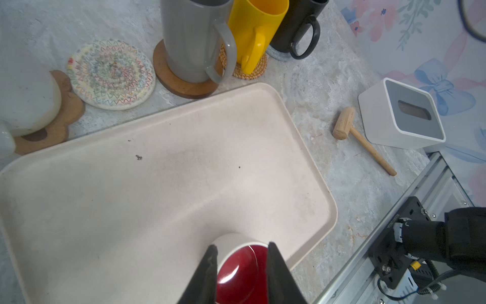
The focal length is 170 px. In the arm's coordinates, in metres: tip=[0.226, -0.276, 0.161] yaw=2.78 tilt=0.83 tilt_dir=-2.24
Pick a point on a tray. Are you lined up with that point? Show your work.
Tray: pixel (117, 204)
Going straight down, the gripper lands at: (202, 231)
Error right in the image ≈ -0.104 m
Error up in the image ≈ 0.032 m
Image right, in the arm's axes = (cos(yaw), sin(yaw)) = (cos(2.78), sin(2.78)) = (-0.935, 0.354)
Image up, in the arm's axes = (-sin(yaw), cos(yaw)) = (-0.354, -0.935)
Move = error right * image right + error up * image up = -0.104 * (-0.935, 0.354) + 0.032 * (-0.354, -0.935) = (0.086, -0.067) m
New position = tip + move = (0.226, -0.276) + (0.086, -0.067) = (0.312, -0.343) m
Distance to move = sqrt(0.086^2 + (-0.067)^2) = 0.109 m
Lined up (within 0.02 m)? 0.109 >= 0.02, so no
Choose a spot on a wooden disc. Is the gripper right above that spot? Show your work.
Wooden disc: pixel (188, 90)
Going straight down, the gripper lands at: (202, 231)
Error right in the image ≈ -0.035 m
Error up in the image ≈ 0.192 m
Image right, in the arm's axes = (cos(yaw), sin(yaw)) = (cos(2.78), sin(2.78)) = (-0.935, 0.354)
Image up, in the arm's axes = (-sin(yaw), cos(yaw)) = (-0.354, -0.935)
Move = error right * image right + error up * image up = -0.035 * (-0.935, 0.354) + 0.192 * (-0.354, -0.935) = (-0.035, -0.192) m
New position = tip + move = (0.226, -0.276) + (-0.035, -0.192) = (0.191, -0.468) m
Distance to move = sqrt((-0.035)^2 + (-0.192)^2) = 0.195 m
Lined up (within 0.02 m)? 0.195 >= 0.02, so no
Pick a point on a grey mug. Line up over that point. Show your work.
Grey mug: pixel (195, 20)
Going straight down, the gripper lands at: (202, 231)
Error right in the image ≈ -0.034 m
Error up in the image ≈ 0.199 m
Image right, in the arm's axes = (cos(yaw), sin(yaw)) = (cos(2.78), sin(2.78)) = (-0.935, 0.354)
Image up, in the arm's axes = (-sin(yaw), cos(yaw)) = (-0.354, -0.935)
Move = error right * image right + error up * image up = -0.034 * (-0.935, 0.354) + 0.199 * (-0.354, -0.935) = (-0.039, -0.198) m
New position = tip + move = (0.226, -0.276) + (-0.039, -0.198) = (0.187, -0.474) m
Distance to move = sqrt((-0.039)^2 + (-0.198)^2) = 0.202 m
Lined up before the move (within 0.02 m)? 0.202 >= 0.02, so no
